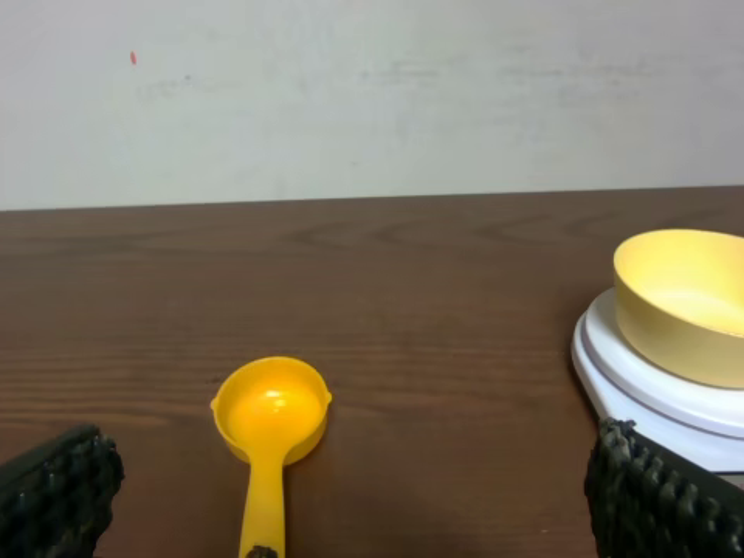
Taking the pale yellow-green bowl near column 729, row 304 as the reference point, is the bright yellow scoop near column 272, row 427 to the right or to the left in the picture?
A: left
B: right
A
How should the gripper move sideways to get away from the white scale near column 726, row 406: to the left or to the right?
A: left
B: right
A
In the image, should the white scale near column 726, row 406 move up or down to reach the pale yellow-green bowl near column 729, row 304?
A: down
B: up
B
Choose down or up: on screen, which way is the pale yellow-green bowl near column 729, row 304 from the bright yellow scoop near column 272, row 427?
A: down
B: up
B
